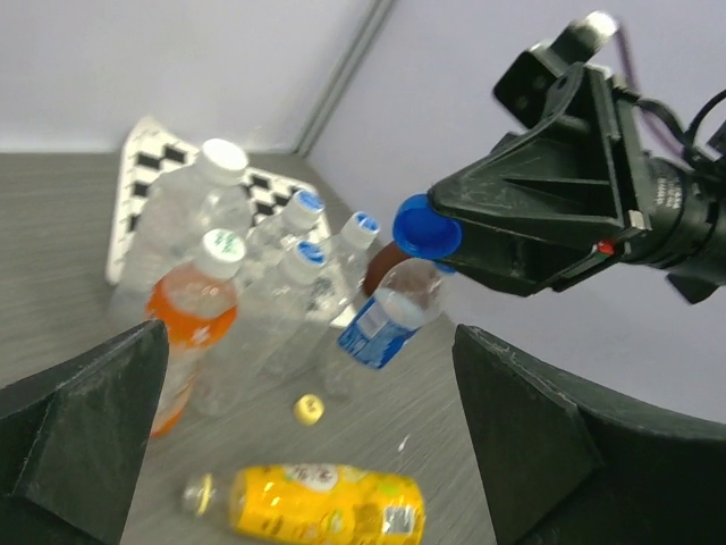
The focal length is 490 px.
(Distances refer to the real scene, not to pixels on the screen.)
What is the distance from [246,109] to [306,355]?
484mm

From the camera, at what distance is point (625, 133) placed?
246 mm

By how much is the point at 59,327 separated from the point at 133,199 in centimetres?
23.2

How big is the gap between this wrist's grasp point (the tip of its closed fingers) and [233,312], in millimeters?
215

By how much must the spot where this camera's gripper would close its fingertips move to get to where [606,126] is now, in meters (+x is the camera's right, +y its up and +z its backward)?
(0.130, 0.087, -0.090)

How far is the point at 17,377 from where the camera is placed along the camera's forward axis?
0.394m

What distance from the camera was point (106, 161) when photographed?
644mm

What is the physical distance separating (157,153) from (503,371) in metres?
0.724

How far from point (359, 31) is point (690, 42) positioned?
19.29 inches

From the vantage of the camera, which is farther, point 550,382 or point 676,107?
point 676,107

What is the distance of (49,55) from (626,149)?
60.9cm

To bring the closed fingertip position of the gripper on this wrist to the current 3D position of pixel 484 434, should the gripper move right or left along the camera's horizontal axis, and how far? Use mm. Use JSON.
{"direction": "right", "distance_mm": 48}

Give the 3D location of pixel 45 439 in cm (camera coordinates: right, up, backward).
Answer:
(-5.5, -2.9, -7.9)

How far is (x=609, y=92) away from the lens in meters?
0.252

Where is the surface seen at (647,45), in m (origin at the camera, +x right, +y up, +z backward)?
(0.359, 0.288, -0.654)

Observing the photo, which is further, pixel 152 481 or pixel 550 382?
pixel 152 481

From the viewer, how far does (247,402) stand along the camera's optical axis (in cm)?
50.6

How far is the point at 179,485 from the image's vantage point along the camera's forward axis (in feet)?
1.346

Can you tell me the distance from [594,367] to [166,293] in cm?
65.5

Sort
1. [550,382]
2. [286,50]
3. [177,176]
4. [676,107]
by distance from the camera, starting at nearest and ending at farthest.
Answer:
[550,382] < [177,176] < [676,107] < [286,50]

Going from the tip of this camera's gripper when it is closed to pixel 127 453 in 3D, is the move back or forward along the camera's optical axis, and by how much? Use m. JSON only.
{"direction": "back", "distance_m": 0.034}

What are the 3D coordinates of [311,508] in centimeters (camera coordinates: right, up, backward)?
(-4.4, -19.7, -40.6)

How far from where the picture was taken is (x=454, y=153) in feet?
2.708

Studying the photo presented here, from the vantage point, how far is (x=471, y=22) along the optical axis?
2.535ft

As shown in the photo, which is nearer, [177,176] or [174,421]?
[177,176]

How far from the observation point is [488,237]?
0.836ft

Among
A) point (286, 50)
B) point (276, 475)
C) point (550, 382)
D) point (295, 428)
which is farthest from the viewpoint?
point (286, 50)
